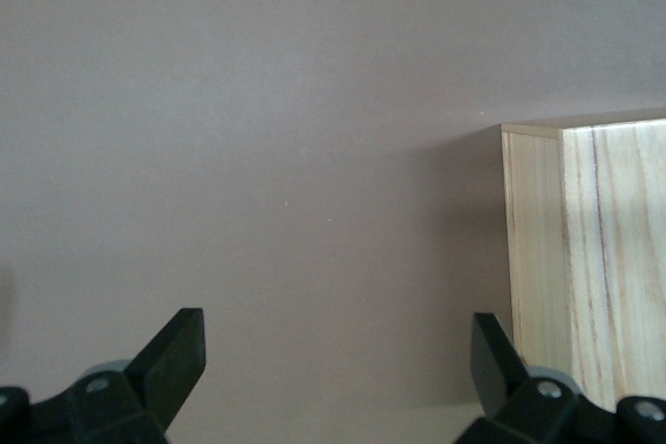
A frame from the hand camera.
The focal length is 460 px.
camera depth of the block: 42.4 cm
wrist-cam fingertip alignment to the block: Right: 25.1 cm and up: 0.8 cm
